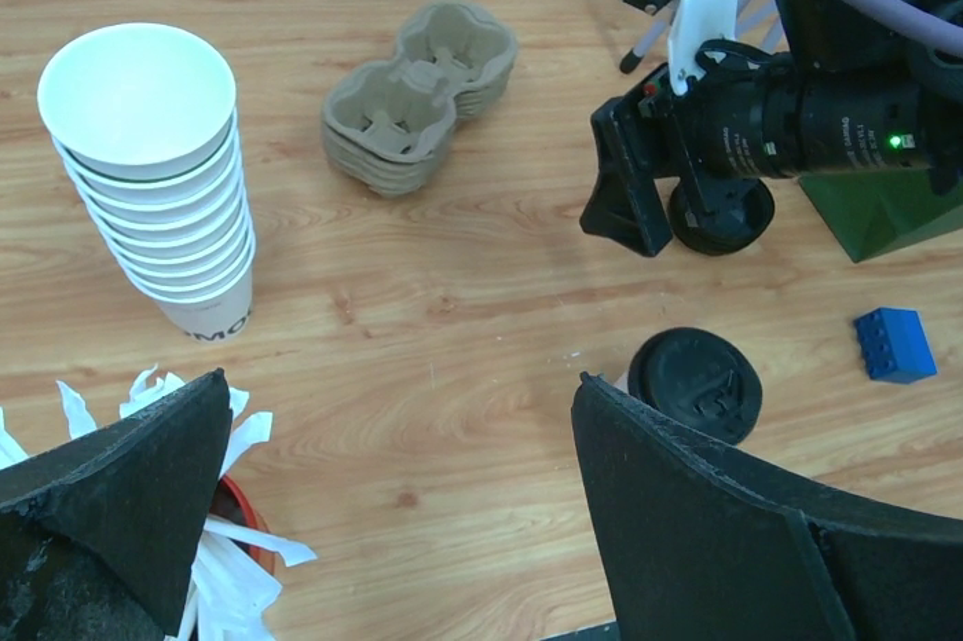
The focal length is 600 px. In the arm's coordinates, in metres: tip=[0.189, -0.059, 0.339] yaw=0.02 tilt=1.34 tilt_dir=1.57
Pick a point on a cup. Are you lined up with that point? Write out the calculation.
Cup: pixel (135, 94)
Spot straight below the gripper: (352, 531)
Offset right in the image ≈ -0.134 m
Offset up in the image ≈ 0.194 m
Image right, in the arm's axes = (cos(yaw), sin(yaw)) = (cos(0.02), sin(0.02)) = (1.000, 0.020)
Image up, in the arm's axes = (-sin(yaw), cos(yaw)) = (-0.020, 1.000)
Move = offset right × image right + offset up × image up = -0.134 × (1.000, 0.020) + 0.194 × (-0.020, 1.000) = (-0.138, 0.191) m
Target = tip + move = (0.189, -0.059) + (-0.138, 0.191) = (0.051, 0.132) m
Distance to move = √((-0.138)² + 0.191²) = 0.236 m
Lined up (within 0.02 m)? 0.236 ≥ 0.02, so no
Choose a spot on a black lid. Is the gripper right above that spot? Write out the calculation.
Black lid: pixel (694, 378)
Spot straight below the gripper: (352, 531)
Offset right in the image ≈ 0.215 m
Offset up in the image ≈ 0.086 m
Image right, in the arm's axes = (cos(yaw), sin(yaw)) = (cos(0.02), sin(0.02)) = (1.000, 0.020)
Image up, in the arm's axes = (-sin(yaw), cos(yaw)) = (-0.020, 1.000)
Move = offset right × image right + offset up × image up = 0.215 × (1.000, 0.020) + 0.086 × (-0.020, 1.000) = (0.213, 0.090) m
Target = tip + move = (0.189, -0.059) + (0.213, 0.090) = (0.402, 0.031) m
Distance to move = √(0.213² + 0.090²) = 0.231 m
Lined up (within 0.02 m)? 0.231 ≥ 0.02, so no
